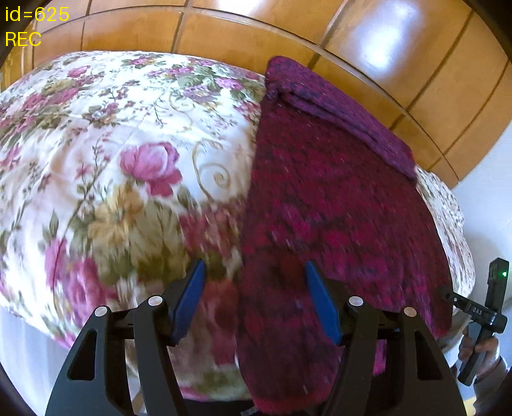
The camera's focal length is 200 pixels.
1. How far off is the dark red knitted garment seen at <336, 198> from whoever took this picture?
18.6 cm
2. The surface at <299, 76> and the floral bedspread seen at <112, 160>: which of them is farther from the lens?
The surface at <299, 76>
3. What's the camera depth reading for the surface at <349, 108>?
29.7 cm
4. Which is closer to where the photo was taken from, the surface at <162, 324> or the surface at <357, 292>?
The surface at <162, 324>
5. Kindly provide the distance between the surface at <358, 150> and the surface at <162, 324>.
35.0 cm
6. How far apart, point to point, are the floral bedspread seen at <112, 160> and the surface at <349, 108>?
36.8 cm
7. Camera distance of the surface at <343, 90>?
48.8 cm
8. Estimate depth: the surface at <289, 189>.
16.8 cm
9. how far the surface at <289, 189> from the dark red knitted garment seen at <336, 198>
5.6 cm
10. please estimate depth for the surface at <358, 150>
29.5 cm
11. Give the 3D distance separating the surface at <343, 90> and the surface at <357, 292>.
60.9 cm
